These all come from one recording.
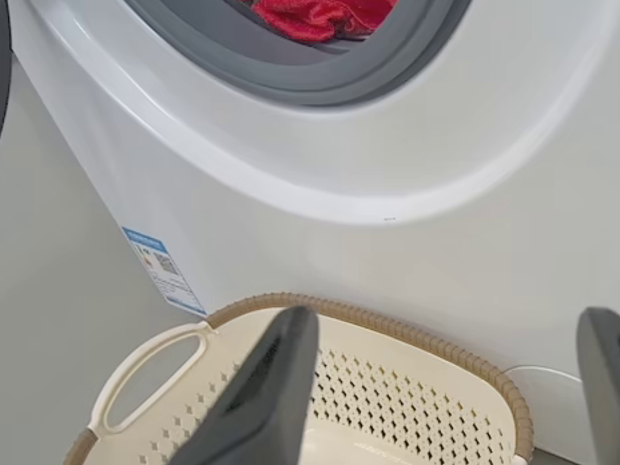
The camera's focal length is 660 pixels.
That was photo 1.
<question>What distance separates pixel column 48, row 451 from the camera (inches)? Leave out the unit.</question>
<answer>28.5</answer>
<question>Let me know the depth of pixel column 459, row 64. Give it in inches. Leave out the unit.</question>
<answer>13.8</answer>
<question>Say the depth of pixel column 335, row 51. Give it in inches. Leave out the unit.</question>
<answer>19.3</answer>
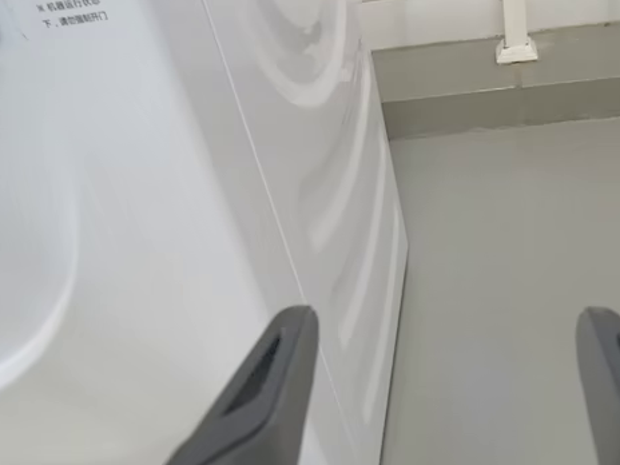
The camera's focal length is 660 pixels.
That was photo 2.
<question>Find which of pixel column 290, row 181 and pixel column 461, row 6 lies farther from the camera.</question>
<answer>pixel column 461, row 6</answer>
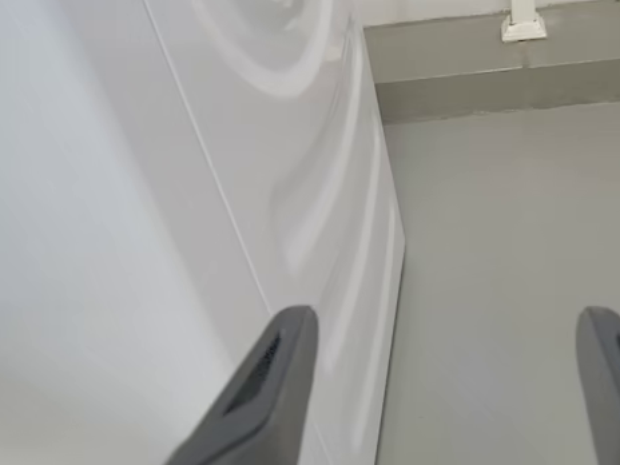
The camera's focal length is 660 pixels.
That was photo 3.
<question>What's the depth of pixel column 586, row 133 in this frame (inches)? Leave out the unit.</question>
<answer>38.6</answer>
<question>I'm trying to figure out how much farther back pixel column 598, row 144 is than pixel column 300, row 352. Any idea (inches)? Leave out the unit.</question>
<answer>33.3</answer>
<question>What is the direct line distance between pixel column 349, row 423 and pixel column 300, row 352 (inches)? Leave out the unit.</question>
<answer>17.1</answer>
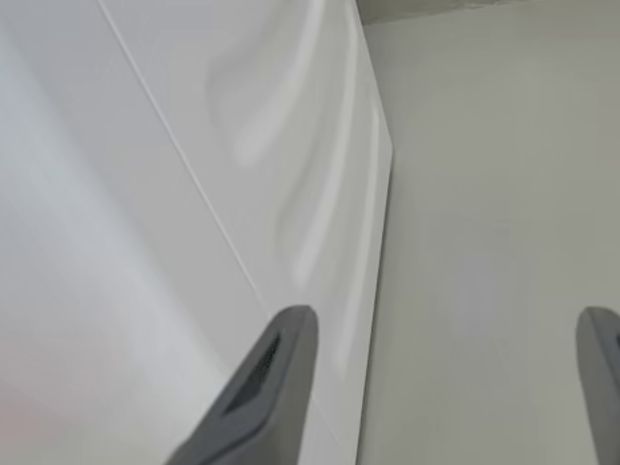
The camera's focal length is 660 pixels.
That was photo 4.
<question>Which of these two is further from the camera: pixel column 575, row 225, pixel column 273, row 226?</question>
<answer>pixel column 575, row 225</answer>
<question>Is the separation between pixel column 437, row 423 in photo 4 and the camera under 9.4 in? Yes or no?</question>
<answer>No</answer>
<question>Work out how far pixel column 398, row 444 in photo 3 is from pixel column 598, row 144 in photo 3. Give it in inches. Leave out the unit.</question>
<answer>23.4</answer>
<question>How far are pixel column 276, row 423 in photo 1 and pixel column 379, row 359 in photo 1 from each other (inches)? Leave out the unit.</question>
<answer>17.6</answer>
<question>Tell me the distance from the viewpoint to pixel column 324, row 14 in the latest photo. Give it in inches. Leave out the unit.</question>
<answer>21.4</answer>
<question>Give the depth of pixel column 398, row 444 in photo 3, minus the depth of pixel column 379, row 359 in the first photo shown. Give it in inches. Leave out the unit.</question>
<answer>3.3</answer>
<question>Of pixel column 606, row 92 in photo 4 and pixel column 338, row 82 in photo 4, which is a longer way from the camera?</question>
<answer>pixel column 606, row 92 in photo 4</answer>
